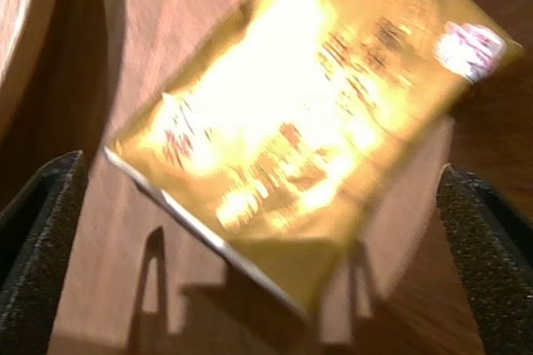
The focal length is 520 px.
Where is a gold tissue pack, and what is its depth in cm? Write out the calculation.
Pixel: (270, 142)
Endpoints: (221, 21), (396, 167)
Apparent span = √((396 − 221)² + (167 − 21)²) = 228 px
Real span ≈ 8.1 cm
Distance = focal length × real span / apparent span = 520 × 8.1 / 228 = 18.5 cm
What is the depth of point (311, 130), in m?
0.182
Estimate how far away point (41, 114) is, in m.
0.246
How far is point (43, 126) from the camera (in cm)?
24.6
